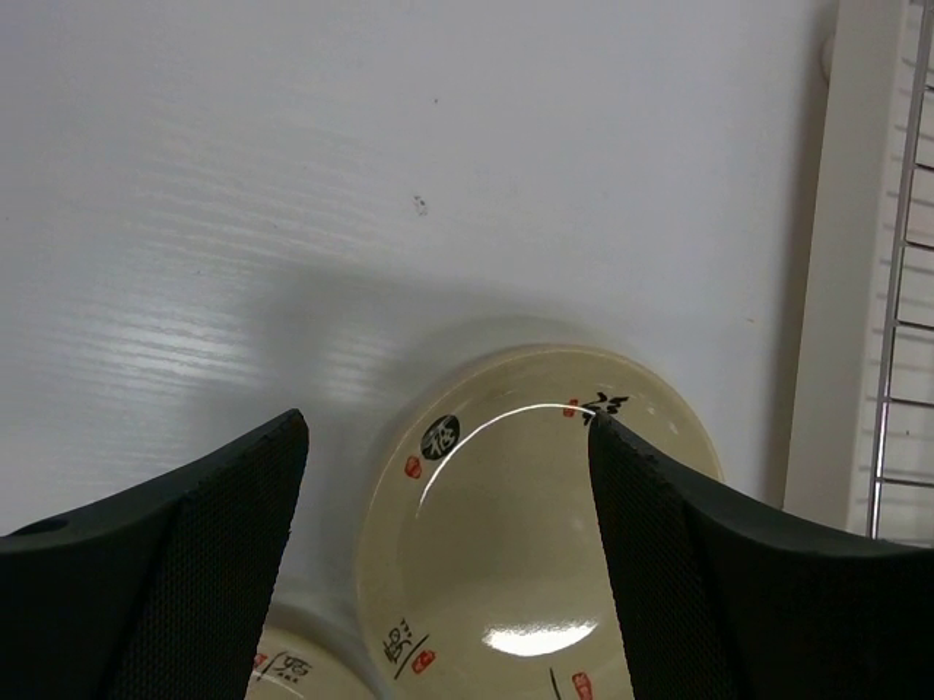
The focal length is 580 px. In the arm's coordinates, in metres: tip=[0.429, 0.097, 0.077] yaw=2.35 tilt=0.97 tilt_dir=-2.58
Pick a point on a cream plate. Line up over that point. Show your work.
Cream plate: pixel (485, 594)
Spot straight below the gripper: (399, 408)
Offset right in the picture ≈ 0.034 m
Offset up in the picture ≈ -0.070 m
Picture right, in the arm's axes = (cos(yaw), sin(yaw)) = (cos(2.35), sin(2.35)) = (-0.703, 0.711)
Picture up, in the arm's axes = (-sin(yaw), cos(yaw)) = (-0.711, -0.703)
Move = offset right * picture right + offset up * picture up = 0.034 * (-0.703, 0.711) + (-0.070) * (-0.711, -0.703) = (0.026, 0.073) m
Goal = tip + move = (0.429, 0.097) + (0.026, 0.073) = (0.455, 0.170) m
Distance to move = sqrt(0.026^2 + 0.073^2) = 0.077 m
Lined up before moving (within 0.02 m)? 0.077 >= 0.02, so no
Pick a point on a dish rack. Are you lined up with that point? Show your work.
Dish rack: pixel (861, 460)
Spot straight below the gripper: (399, 408)
Offset right in the picture ≈ 0.166 m
Offset up in the picture ≈ -0.018 m
Picture right, in the arm's axes = (cos(yaw), sin(yaw)) = (cos(2.35), sin(2.35)) = (-0.703, 0.711)
Picture up, in the arm's axes = (-sin(yaw), cos(yaw)) = (-0.711, -0.703)
Move = offset right * picture right + offset up * picture up = 0.166 * (-0.703, 0.711) + (-0.018) * (-0.711, -0.703) = (-0.104, 0.131) m
Goal = tip + move = (0.429, 0.097) + (-0.104, 0.131) = (0.325, 0.228) m
Distance to move = sqrt((-0.104)^2 + 0.131^2) = 0.167 m
Lined up (within 0.02 m)? 0.167 >= 0.02, so no
